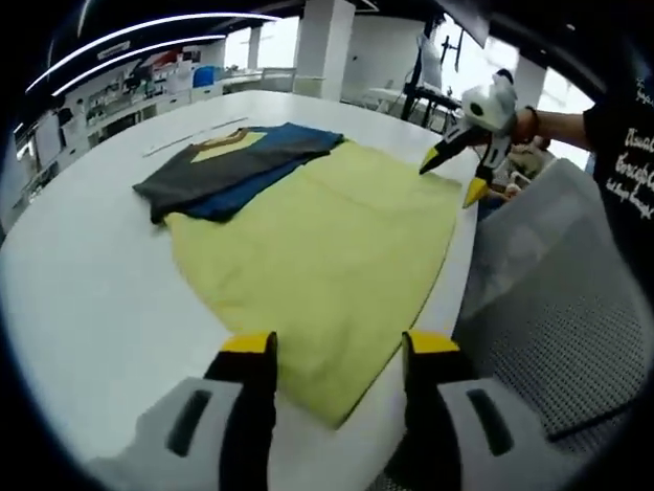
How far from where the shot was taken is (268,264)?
0.597 ft

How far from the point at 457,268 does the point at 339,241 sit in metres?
0.126

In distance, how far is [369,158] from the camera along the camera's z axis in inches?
14.27

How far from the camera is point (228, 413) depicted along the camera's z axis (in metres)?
0.048

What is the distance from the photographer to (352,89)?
4082 millimetres

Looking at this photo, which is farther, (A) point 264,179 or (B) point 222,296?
(A) point 264,179

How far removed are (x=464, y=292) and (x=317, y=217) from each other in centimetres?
16.7

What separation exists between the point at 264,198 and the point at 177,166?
0.646ft

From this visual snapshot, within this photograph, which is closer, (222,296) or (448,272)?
(222,296)

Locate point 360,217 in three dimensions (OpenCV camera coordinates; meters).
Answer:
(0.037, -0.031, 0.240)

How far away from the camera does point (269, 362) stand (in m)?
0.086

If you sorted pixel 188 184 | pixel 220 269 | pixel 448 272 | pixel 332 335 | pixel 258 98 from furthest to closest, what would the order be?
pixel 258 98 → pixel 188 184 → pixel 448 272 → pixel 220 269 → pixel 332 335

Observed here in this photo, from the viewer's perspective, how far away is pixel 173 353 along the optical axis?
0.115m

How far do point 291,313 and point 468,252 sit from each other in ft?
0.663

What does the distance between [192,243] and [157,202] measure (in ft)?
0.299

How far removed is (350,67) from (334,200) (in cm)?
527.4

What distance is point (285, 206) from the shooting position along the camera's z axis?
0.783 feet

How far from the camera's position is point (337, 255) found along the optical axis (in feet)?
0.644

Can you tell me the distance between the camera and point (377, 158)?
1.202ft

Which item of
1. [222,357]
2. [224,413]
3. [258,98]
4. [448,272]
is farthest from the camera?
[258,98]

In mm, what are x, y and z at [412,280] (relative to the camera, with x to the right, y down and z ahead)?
(76, 31, 185)

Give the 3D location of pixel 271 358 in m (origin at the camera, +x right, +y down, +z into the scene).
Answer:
(-0.026, 0.053, 0.092)

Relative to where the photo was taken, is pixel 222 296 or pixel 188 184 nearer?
pixel 222 296
